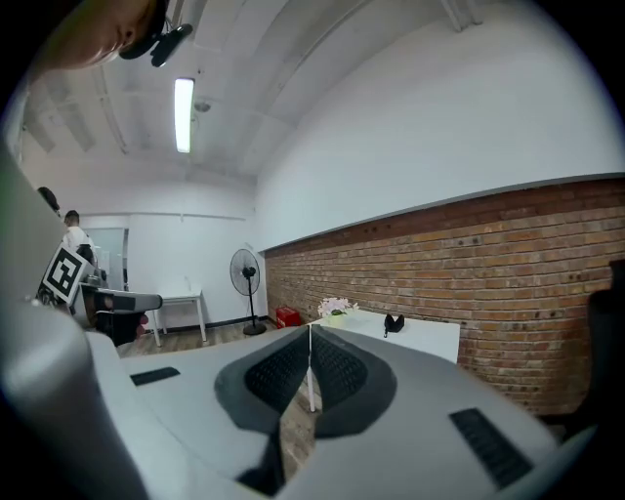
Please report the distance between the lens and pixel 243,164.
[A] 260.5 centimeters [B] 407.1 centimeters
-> [A] 260.5 centimeters
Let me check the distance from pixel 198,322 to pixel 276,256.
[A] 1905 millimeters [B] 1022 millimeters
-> [A] 1905 millimeters
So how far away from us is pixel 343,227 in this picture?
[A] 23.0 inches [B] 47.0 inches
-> [B] 47.0 inches
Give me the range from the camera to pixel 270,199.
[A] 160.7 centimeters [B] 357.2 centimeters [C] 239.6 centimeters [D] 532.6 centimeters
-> [C] 239.6 centimeters
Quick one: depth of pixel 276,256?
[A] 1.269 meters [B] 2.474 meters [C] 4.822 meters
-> [B] 2.474 meters
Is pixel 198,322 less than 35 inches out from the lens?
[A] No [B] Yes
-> [A] No
